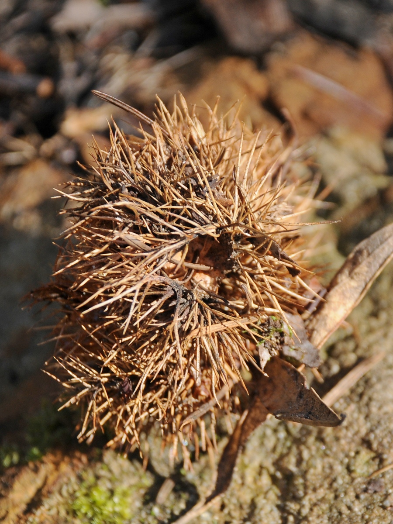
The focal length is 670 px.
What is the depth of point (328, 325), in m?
0.11
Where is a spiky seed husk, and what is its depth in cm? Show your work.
Position in the image: (173, 270)
Opposite edges: (110, 443), (233, 118)
Size in pixels = sqrt((233 - 110)^2 + (443 - 118)^2) = 347 px
Real size: about 5.2 cm
Depth = focal length * real size / size in pixels = 670 * 5.2 / 347 = 10.0 cm
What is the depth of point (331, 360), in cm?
12.4
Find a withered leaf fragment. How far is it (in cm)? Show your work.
Position in the image: (292, 396)
Opposite edges: (261, 374), (333, 426)
Size in pixels = sqrt((333 - 261)^2 + (426 - 374)^2) = 89 px
Real size: about 1.3 cm
Depth = focal length * real size / size in pixels = 670 * 1.3 / 89 = 9.8 cm
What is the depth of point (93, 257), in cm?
10.0
